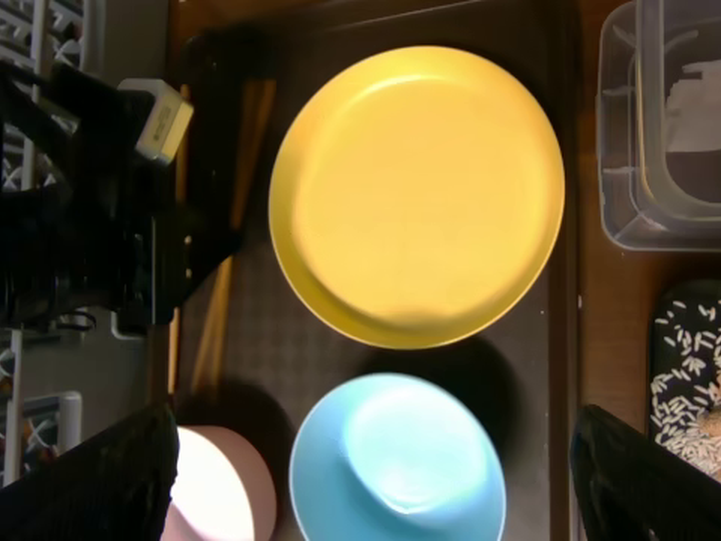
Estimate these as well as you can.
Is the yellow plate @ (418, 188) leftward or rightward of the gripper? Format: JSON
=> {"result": "right"}
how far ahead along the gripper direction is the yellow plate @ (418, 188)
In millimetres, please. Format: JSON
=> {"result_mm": 230}
